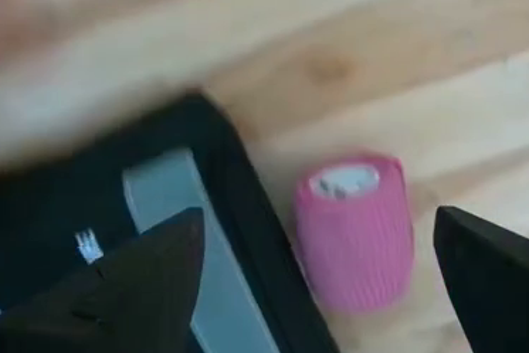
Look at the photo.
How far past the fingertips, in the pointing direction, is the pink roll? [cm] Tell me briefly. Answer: Around 6.0 cm forward.
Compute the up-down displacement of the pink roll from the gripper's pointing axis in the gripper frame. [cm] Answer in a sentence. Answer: Nudge it 3.9 cm down.
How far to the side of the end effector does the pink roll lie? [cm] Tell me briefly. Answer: Maybe 2.0 cm right.
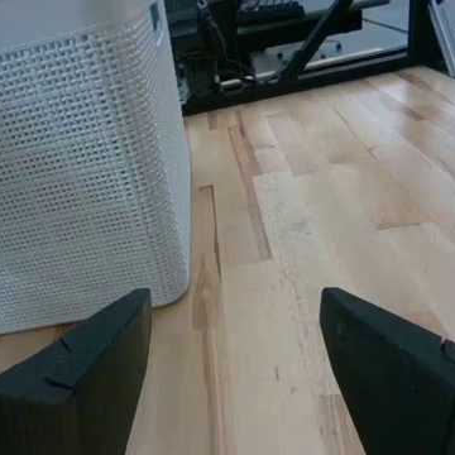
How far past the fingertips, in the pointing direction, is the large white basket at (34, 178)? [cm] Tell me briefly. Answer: Around 15.7 cm forward.
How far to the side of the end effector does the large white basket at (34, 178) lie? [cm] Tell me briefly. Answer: Maybe 11.6 cm left.
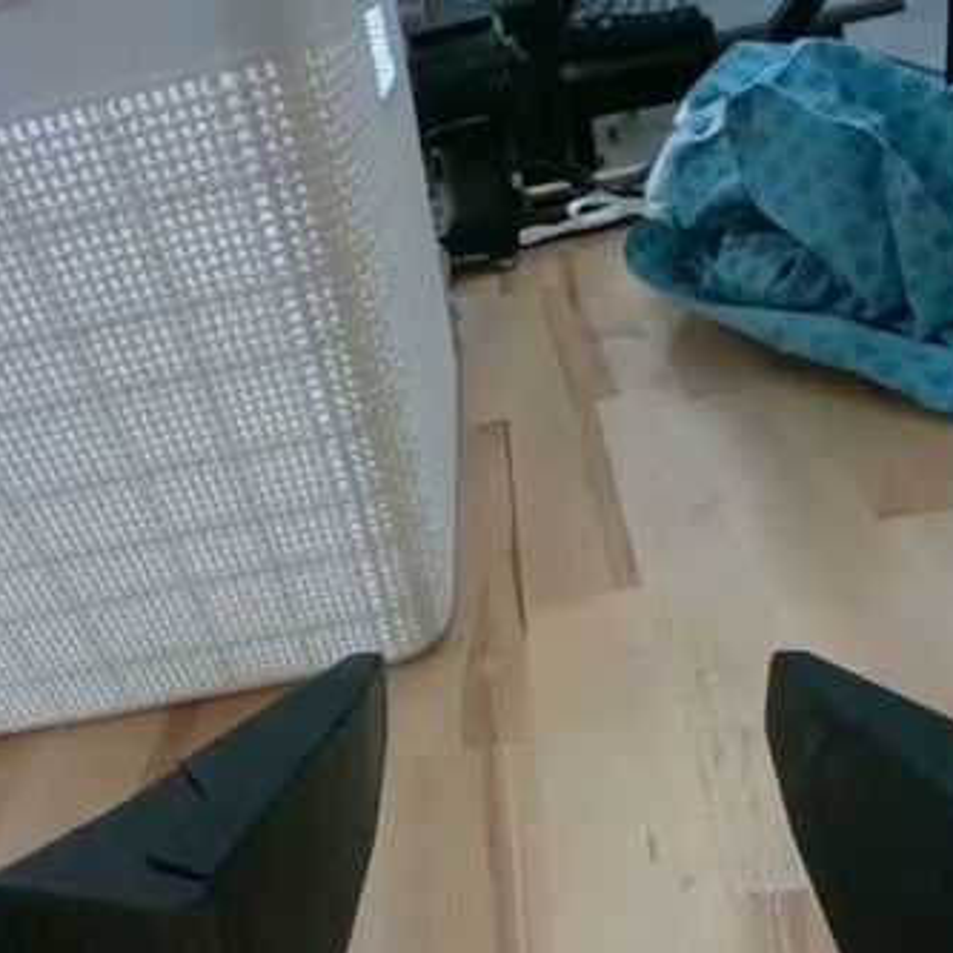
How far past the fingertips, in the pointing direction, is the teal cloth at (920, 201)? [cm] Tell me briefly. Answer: Around 29.9 cm forward.
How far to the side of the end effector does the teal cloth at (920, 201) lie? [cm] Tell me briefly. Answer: Maybe 16.0 cm right.
